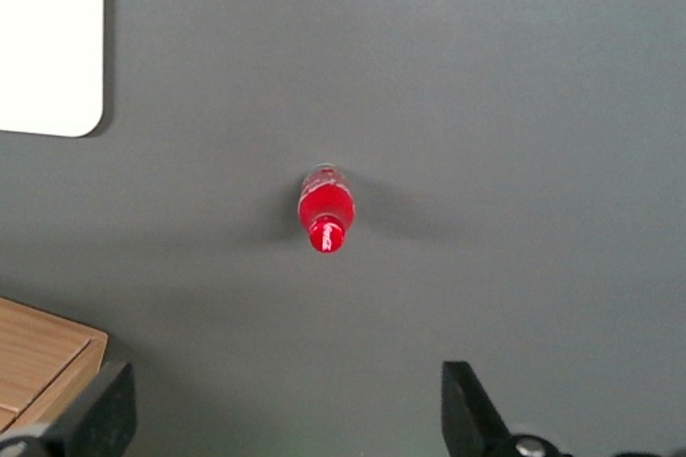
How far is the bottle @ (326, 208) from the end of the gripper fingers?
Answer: 28 cm
